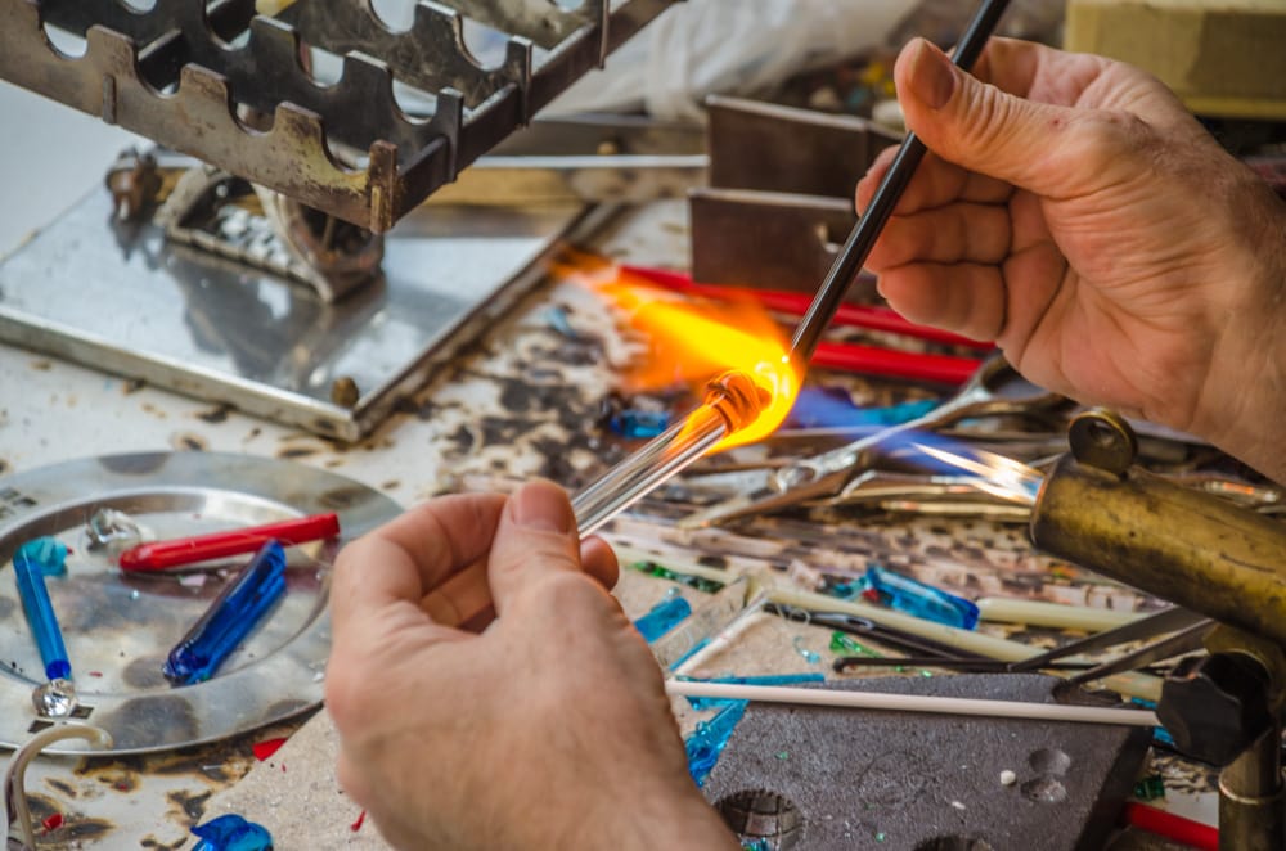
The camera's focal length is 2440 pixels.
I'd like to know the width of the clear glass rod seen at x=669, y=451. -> 1 cm
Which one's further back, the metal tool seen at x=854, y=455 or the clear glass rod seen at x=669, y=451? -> the metal tool
